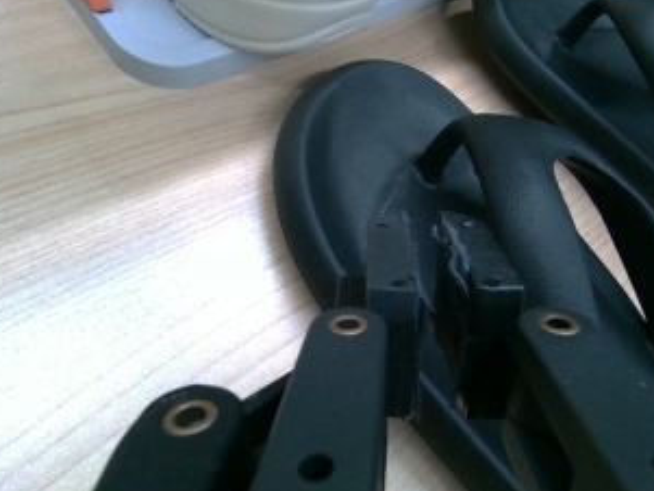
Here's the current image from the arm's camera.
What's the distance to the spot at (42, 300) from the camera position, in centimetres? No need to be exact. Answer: It's 15 cm away.
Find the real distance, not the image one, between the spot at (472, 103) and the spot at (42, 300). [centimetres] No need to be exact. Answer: I'd say 20 cm.
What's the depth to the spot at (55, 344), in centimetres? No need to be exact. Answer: 14 cm from the camera.
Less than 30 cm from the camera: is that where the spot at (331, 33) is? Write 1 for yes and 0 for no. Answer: 1
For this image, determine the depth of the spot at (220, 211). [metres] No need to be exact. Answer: I'd estimate 0.17 m.
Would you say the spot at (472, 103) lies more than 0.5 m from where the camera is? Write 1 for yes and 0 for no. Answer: 0
